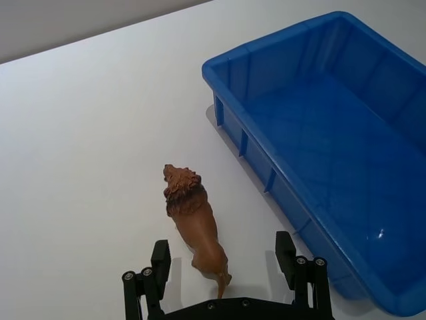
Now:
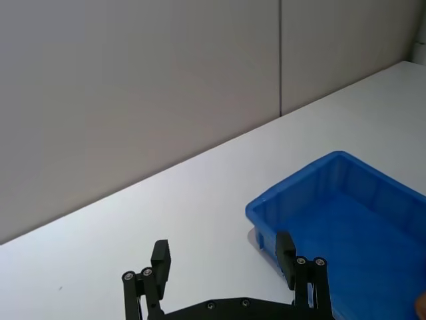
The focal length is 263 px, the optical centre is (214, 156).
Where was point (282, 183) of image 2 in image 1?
[258, 40]
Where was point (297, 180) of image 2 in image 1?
[279, 39]
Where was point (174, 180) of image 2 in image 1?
[127, 39]
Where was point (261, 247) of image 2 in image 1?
[219, 123]
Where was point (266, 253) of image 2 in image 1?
[226, 133]
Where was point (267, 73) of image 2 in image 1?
out of view
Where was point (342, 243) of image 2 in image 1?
[317, 128]
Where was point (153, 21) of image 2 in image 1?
out of view
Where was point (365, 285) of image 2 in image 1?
[331, 173]
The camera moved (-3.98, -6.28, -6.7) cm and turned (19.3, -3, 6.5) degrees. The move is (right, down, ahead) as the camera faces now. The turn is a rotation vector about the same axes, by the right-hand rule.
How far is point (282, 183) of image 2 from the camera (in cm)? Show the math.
Same point in image 1: (258, 40)
Lens distortion: small
Without the rotation = (258, 40) rotated by (-19.3, 3, -6.5) degrees = (260, 130)
Shift in y = 130 - 183 = -53 px
Pixels from centre = 130 - 156 = -26 px
Depth = (focal length * move down - pixels from centre * move ahead) / shift = (263 * (-6.28) - (-26) * (-6.7)) / (-53) = (-1651.64 - 174.2) / (-53) = -1825.84 / (-53) = 34.4 cm
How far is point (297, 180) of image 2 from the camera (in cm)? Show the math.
Same point in image 1: (279, 39)
Lens distortion: small
Without the rotation = (279, 39) rotated by (-19.3, 3, -6.5) degrees = (280, 127)
Shift in y = 127 - 180 = -53 px
Pixels from centre = 127 - 156 = -29 px
Depth = (focal length * move down - pixels from centre * move ahead) / shift = (263 * (-6.28) - (-29) * (-6.7)) / (-53) = (-1651.64 - 194.3) / (-53) = -1845.94 / (-53) = 34.8 cm
